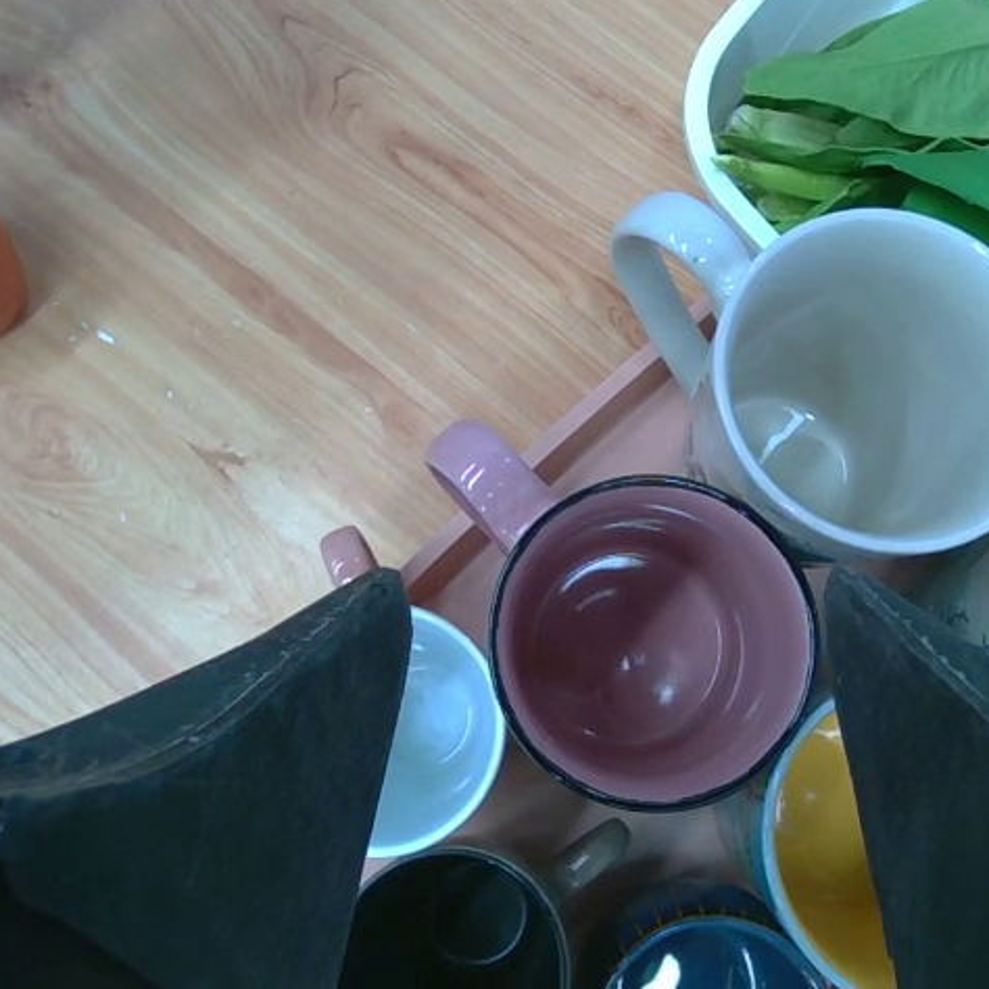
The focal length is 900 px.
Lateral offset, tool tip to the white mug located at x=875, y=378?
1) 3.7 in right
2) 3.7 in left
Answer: 1)
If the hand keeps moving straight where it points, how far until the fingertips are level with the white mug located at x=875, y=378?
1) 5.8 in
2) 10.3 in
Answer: 1)
